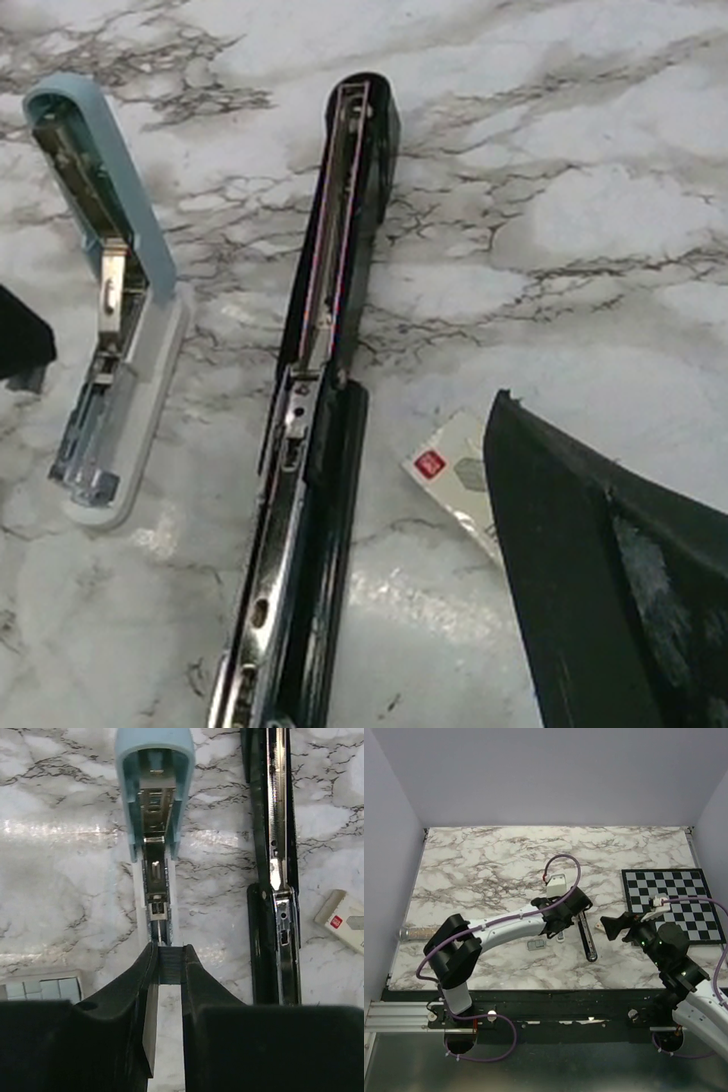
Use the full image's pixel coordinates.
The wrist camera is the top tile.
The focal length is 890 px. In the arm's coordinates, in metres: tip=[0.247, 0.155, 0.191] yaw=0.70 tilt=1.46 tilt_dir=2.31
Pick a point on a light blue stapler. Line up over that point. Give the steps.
Light blue stapler: at (102, 332)
Spot straight below the gripper: (450, 652)
Offset right in the image ≈ -0.118 m
Offset up in the image ≈ 0.128 m
Image right, in the arm's axes = (cos(yaw), sin(yaw)) = (cos(0.70), sin(0.70)) = (0.765, 0.644)
Image up, in the arm's axes = (-sin(yaw), cos(yaw)) = (-0.644, 0.765)
Move = offset right × image right + offset up × image up = -0.118 × (0.765, 0.644) + 0.128 × (-0.644, 0.765) = (-0.173, 0.022) m
Goal = tip + move = (0.247, 0.155) + (-0.173, 0.022) = (0.074, 0.177) m
Distance to move = √((-0.173)² + 0.022²) = 0.174 m
Lined up to begin with (within 0.02 m)? 0.174 ≥ 0.02, so no
